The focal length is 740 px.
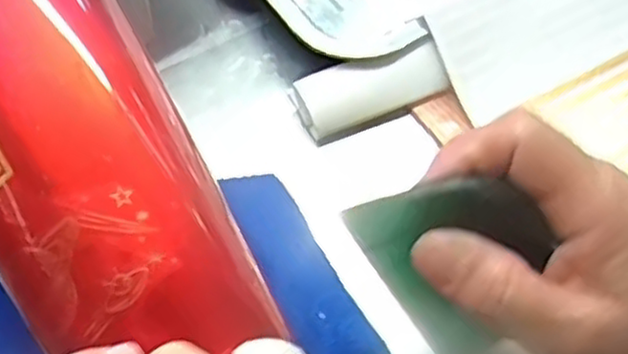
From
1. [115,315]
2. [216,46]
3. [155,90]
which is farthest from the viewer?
[216,46]

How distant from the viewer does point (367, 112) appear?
0.390 m

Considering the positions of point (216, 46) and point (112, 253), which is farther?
point (216, 46)

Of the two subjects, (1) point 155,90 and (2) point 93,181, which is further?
(1) point 155,90

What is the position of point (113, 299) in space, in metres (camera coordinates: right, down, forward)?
(-0.062, 0.038, 0.221)

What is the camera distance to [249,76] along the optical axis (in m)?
0.410

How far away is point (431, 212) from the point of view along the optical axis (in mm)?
231

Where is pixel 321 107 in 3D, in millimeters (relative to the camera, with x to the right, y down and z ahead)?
(4, -35, 380)

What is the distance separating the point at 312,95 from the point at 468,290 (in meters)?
0.174

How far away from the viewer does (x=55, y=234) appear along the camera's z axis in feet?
0.740

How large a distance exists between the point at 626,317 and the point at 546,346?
0.026 meters

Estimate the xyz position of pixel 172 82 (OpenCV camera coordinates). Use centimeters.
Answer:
(-7.7, -5.1, 40.5)

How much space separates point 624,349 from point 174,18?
302 millimetres

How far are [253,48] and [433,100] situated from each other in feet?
0.340

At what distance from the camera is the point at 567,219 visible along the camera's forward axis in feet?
0.766

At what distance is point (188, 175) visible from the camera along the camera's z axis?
26.3 centimetres

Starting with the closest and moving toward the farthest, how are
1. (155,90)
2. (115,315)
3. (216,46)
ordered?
(115,315)
(155,90)
(216,46)

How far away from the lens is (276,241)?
0.303m

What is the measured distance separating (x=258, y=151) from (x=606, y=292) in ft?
0.673

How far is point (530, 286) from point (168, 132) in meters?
0.135

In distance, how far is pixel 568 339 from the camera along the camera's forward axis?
0.224 metres

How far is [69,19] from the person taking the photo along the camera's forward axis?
0.264 m
